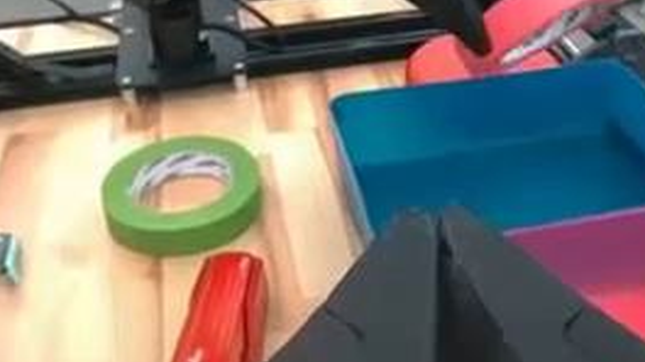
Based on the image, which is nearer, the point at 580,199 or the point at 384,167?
the point at 580,199

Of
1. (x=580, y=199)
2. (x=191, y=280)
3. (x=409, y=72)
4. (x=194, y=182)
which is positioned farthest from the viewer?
(x=409, y=72)

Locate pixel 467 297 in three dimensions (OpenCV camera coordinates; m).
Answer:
(0.015, 0.012, 0.083)

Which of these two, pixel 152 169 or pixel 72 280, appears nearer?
pixel 72 280

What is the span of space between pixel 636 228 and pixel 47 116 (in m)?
0.527

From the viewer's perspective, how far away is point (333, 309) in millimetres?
75

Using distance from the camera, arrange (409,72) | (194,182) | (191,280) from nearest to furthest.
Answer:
(191,280) < (194,182) < (409,72)

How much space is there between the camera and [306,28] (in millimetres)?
826

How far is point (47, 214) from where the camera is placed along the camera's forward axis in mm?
634

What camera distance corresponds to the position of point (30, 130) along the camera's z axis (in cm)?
72.8

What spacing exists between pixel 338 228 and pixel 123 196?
0.163 metres

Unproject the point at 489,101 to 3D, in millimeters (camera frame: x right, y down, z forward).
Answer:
(140, -66, 651)

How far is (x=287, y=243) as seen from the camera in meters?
0.593

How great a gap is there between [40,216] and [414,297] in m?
0.599

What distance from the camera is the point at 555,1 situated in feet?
1.444

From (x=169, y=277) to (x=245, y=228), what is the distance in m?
0.068

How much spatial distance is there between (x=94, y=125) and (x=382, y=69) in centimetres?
27.9

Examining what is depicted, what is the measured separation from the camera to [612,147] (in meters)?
0.657

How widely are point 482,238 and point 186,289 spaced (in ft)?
1.590

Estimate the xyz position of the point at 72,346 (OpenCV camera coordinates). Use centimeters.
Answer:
(-15.9, 10.4, 52.6)

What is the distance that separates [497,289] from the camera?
7.9 centimetres

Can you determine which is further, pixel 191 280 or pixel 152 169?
pixel 152 169

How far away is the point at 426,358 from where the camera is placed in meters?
0.066
